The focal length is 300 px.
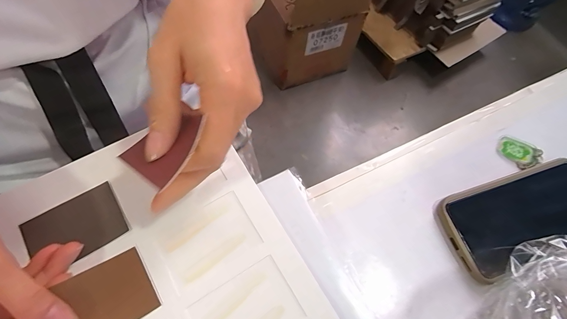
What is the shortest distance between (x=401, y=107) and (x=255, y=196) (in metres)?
1.21

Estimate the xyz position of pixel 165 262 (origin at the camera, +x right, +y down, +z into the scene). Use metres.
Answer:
(-0.089, 0.078, 0.229)

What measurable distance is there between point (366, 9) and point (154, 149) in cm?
111.5

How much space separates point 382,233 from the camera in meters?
0.28

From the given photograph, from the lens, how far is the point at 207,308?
21.8cm

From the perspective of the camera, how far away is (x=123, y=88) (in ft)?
0.98

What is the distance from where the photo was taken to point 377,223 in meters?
0.28

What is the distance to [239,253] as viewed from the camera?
0.770 ft

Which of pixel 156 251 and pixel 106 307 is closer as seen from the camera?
pixel 106 307

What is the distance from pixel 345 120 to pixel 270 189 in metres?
1.06

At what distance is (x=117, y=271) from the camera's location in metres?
0.22

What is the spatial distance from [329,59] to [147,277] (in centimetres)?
122.6

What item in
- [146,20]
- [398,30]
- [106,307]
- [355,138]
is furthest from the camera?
[398,30]

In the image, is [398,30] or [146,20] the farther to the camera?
[398,30]

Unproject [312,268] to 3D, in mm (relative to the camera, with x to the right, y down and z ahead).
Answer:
(22, 83, 233)

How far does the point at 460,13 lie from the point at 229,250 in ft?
4.45

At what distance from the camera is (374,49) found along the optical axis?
4.463 ft

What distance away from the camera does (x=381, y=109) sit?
130.3 centimetres

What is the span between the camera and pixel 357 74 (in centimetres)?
139.0

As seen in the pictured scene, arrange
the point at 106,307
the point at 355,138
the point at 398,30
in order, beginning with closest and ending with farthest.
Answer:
1. the point at 106,307
2. the point at 355,138
3. the point at 398,30

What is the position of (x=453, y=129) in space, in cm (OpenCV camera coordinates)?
(19.8, -3.5, 35.5)

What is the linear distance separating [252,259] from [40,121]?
0.24 m

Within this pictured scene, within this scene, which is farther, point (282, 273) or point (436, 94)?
point (436, 94)
